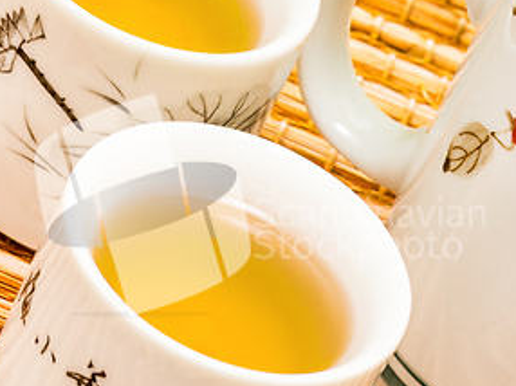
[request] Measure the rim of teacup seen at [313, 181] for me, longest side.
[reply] Around 63 mm, longest side.
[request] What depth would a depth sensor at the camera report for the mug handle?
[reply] About 331 mm from the camera.
